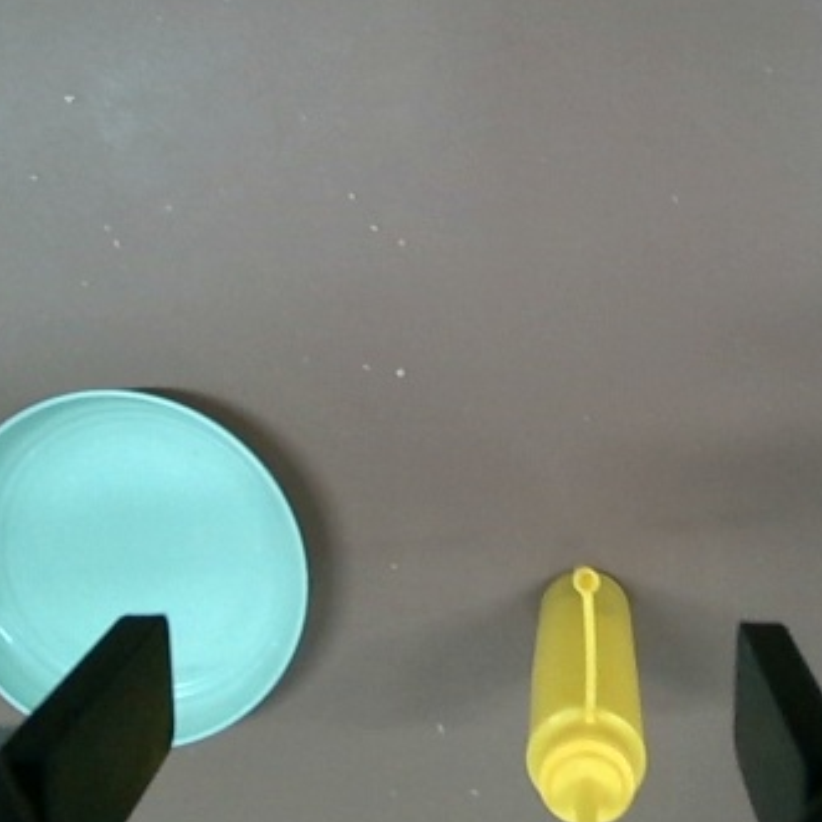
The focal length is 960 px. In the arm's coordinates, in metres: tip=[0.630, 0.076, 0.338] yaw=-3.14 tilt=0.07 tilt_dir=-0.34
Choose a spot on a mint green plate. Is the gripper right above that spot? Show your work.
Mint green plate: pixel (105, 505)
Going straight down, the gripper lands at: (542, 345)
Error right in the picture ≈ -0.238 m
Error up in the picture ≈ -0.086 m
Picture right, in the arm's axes = (cos(yaw), sin(yaw)) = (cos(-3.14), sin(-3.14)) = (-1.000, -0.002)
Picture up, in the arm's axes = (-sin(yaw), cos(yaw)) = (0.002, -1.000)
Move = error right · picture right + error up · picture up = -0.238 · (-1.000, -0.002) + (-0.086) · (0.002, -1.000) = (0.238, 0.086) m
Goal = tip + move = (0.630, 0.076) + (0.238, 0.086) = (0.868, 0.162) m
Length of the move = √(0.238² + 0.086²) = 0.253 m
Lined up (within 0.02 m)? 0.253 ≥ 0.02, so no
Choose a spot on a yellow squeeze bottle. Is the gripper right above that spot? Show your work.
Yellow squeeze bottle: pixel (584, 746)
Going straight down, the gripper lands at: (542, 345)
Error right in the picture ≈ 0.020 m
Error up in the picture ≈ -0.141 m
Picture right, in the arm's axes = (cos(yaw), sin(yaw)) = (cos(-3.14), sin(-3.14)) = (-1.000, -0.002)
Picture up, in the arm's axes = (-sin(yaw), cos(yaw)) = (0.002, -1.000)
Move = error right · picture right + error up · picture up = 0.020 · (-1.000, -0.002) + (-0.141) · (0.002, -1.000) = (-0.020, 0.141) m
Goal = tip + move = (0.630, 0.076) + (-0.020, 0.141) = (0.610, 0.217) m
Length of the move = √((-0.020)² + 0.141²) = 0.142 m
Lined up (within 0.02 m)? 0.142 ≥ 0.02, so no
